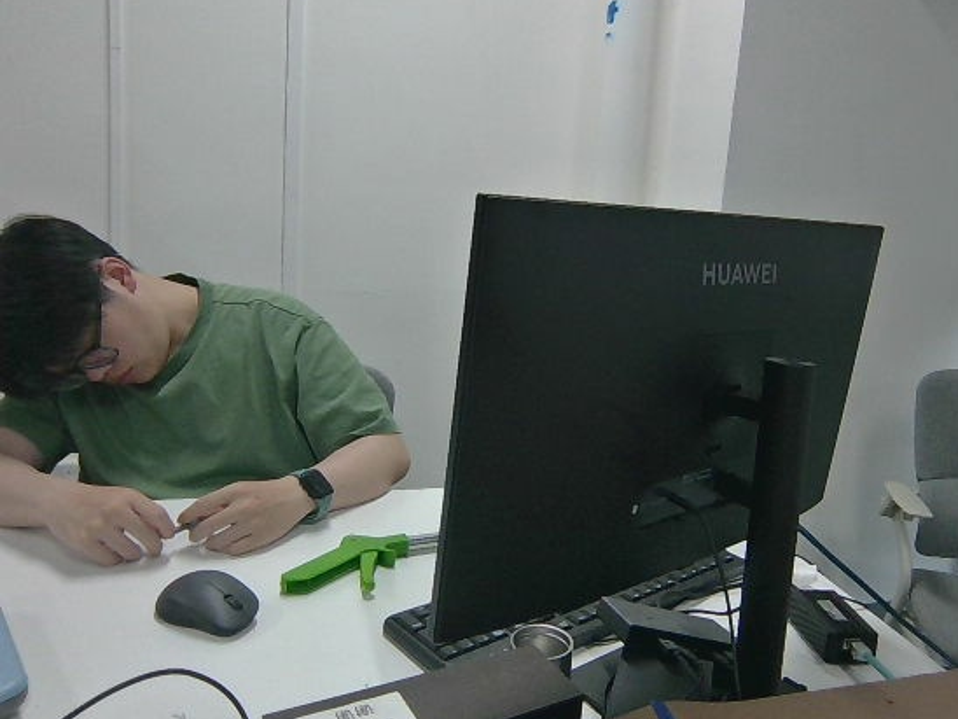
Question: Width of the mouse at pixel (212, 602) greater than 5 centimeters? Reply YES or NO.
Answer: YES.

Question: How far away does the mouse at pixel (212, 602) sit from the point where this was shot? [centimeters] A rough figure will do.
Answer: 80 centimeters.

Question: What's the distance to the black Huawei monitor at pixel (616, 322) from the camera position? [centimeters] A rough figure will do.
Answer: 59 centimeters.

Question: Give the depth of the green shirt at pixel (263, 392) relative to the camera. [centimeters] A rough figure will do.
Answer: 121 centimeters.

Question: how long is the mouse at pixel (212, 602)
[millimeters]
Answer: 98 millimeters.

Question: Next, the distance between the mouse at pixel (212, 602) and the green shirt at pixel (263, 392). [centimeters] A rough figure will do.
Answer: 46 centimeters.

